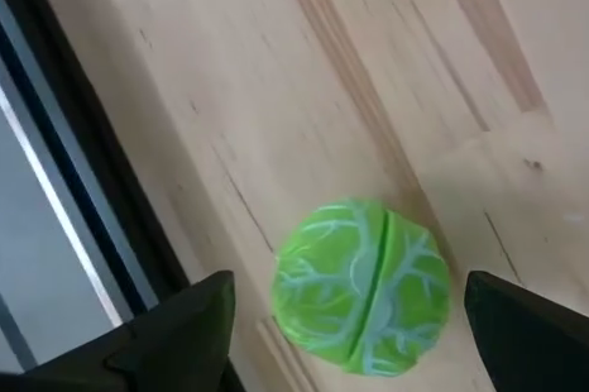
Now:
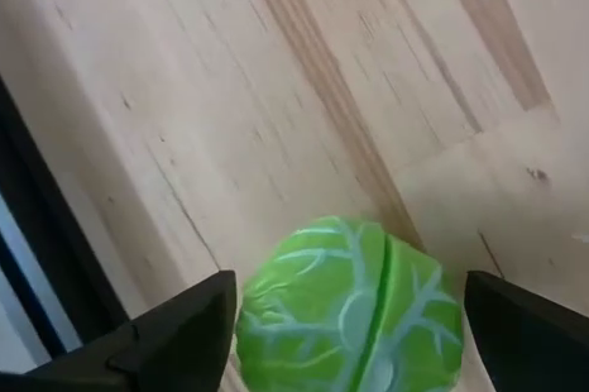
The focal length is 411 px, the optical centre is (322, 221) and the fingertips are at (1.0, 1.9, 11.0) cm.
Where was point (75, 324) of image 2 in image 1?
[153, 287]
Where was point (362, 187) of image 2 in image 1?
[388, 177]
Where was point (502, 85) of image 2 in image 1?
[504, 91]
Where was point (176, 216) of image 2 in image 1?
[233, 200]
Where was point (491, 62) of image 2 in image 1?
[495, 73]
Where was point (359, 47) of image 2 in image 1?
[387, 62]
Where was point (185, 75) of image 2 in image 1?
[243, 84]
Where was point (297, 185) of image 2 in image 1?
[334, 174]
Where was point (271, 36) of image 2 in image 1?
[314, 52]
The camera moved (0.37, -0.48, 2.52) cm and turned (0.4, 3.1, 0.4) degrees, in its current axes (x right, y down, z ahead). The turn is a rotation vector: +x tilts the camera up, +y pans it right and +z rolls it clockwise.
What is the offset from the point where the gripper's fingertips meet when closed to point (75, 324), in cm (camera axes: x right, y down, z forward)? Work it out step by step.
In image 1: (153, 287)
Lens distortion: small
Corrected for the turn = (153, 287) rotated by (-0.4, -3.1, -0.4) degrees = (127, 293)
Parallax in x = 127 - 75 = 52 px
Pixels from centre = 127 - 322 = -195 px
Depth = (focal length × move right - pixels from centre × move ahead) / parallax = (411 × 0.37 - (-195) × 2.52) / 52 = (152.07 - (-491.4)) / 52 = 643.47 / 52 = 12.4 cm
Right of the camera = (x - centre x) × depth / focal length = (75 - 322) × 12.4 / 411 = -7.5 cm
Down from the camera = (y - centre y) × depth / focal length = (324 - 221) × 12.4 / 411 = 3.1 cm
From the fingertips = (right, down, depth) - fingertips = (-7.5, 3.1, 12.4) - (1.0, 1.9, 11.0) = (-8.5, 1.2, 1.4) cm
Between the fingers? no
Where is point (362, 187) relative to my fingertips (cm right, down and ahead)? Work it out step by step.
In image 1: (388, 177)
Lens distortion: small
Corrected for the turn = (388, 177) rotated by (-0.4, -3.1, -0.4) degrees = (365, 180)
Parallax in y = 180 - 187 = -7 px, too small to triangulate
Estimated depth ≈ 11.3 cm
Right of the camera = (x - centre x) × depth / focal length = (362 - 322) × 11.3 / 411 = 1.1 cm
Down from the camera = (y - centre y) × depth / focal length = (187 - 221) × 11.3 / 411 = -0.9 cm
From the fingertips = (right, down, depth) - fingertips = (1.1, -0.9, 11.3) - (1.0, 1.9, 11.0) = (0.1, -2.8, 0.3) cm
Between the fingers? no
